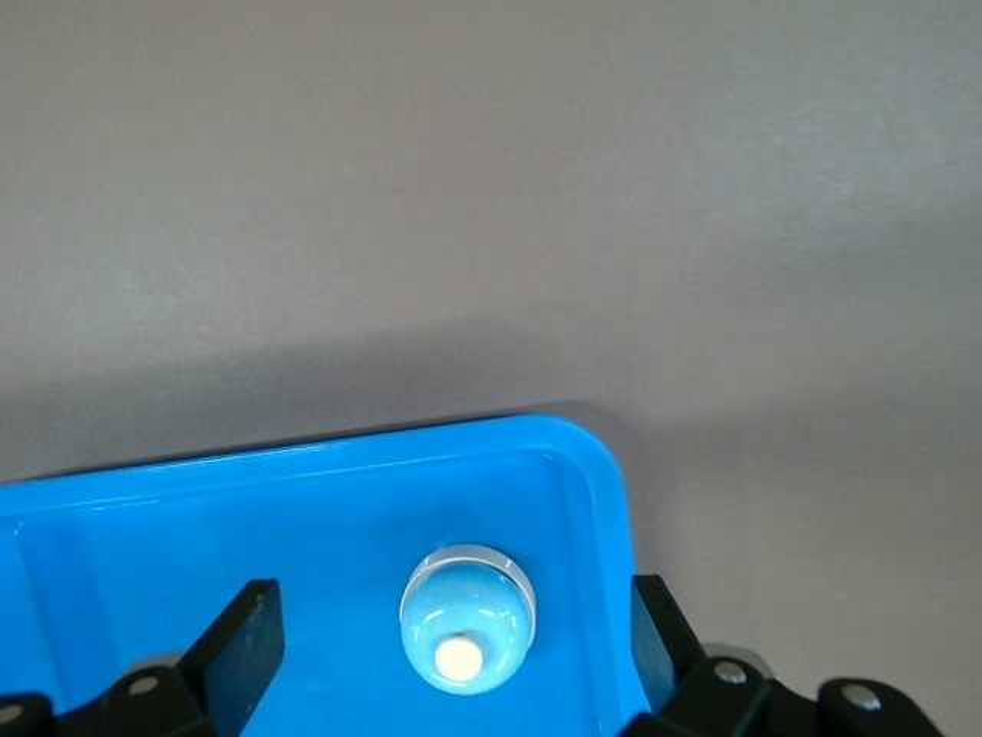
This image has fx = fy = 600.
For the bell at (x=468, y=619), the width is 6 cm.
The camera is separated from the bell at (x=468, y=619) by 25 cm.
